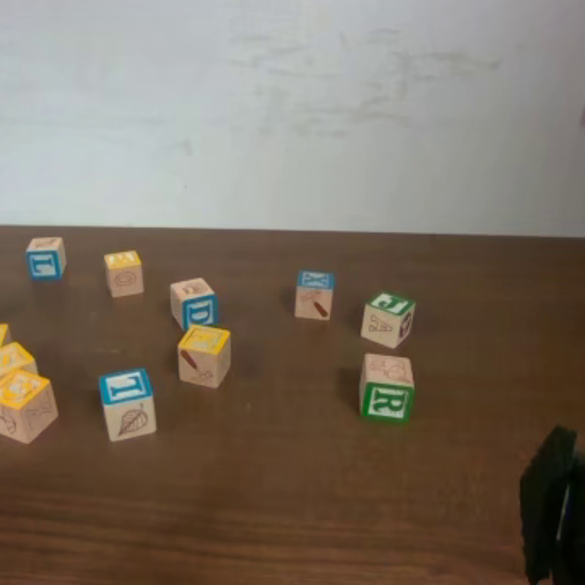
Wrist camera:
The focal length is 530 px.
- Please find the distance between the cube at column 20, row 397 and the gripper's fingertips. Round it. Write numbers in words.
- Twenty-seven centimetres.
